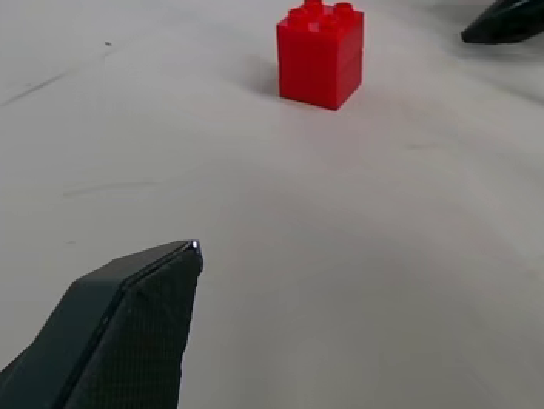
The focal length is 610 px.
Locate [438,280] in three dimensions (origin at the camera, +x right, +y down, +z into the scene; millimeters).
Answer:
(55, 25, 196)

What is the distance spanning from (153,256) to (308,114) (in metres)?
0.201

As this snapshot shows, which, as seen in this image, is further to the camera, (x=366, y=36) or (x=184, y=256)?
(x=366, y=36)

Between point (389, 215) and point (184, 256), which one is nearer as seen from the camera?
point (184, 256)

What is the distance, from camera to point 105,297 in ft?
0.249

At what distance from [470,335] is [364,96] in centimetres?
14.9

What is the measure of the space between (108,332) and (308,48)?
0.712 feet

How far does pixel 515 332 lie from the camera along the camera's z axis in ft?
0.583

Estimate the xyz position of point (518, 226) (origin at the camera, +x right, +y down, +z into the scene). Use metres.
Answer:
(0.092, 0.008, 0.216)

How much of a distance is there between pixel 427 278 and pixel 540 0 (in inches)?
7.11

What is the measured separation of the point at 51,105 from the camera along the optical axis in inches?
11.51

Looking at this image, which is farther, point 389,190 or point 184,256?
point 389,190

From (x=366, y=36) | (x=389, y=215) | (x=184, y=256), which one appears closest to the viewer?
(x=184, y=256)

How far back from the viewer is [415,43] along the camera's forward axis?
0.333 meters

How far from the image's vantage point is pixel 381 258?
0.205 m

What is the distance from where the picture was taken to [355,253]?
20.8cm

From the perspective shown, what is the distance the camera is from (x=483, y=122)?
10.69 inches

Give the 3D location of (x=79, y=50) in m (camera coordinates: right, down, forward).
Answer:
(-0.099, -0.080, 0.335)

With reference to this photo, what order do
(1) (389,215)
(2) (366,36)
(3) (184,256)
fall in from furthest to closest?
(2) (366,36) → (1) (389,215) → (3) (184,256)

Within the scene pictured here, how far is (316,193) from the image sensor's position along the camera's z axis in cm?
23.7

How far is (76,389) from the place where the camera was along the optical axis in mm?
63

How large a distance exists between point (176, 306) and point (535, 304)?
137 millimetres
